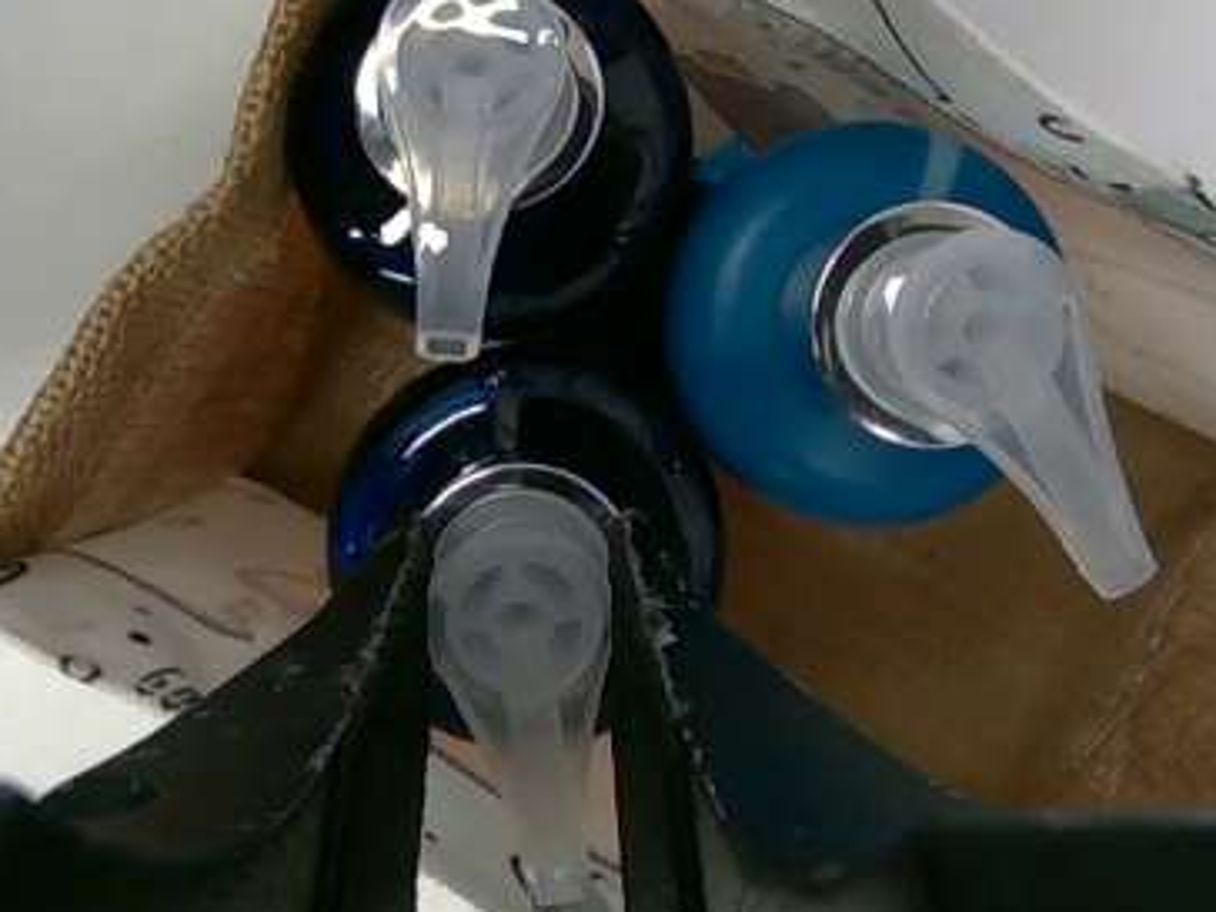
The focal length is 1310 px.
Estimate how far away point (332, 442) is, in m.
0.297
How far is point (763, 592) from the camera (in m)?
0.304
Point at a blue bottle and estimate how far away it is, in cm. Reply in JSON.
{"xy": [876, 329], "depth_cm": 12.5}
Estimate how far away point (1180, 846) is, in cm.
3.4
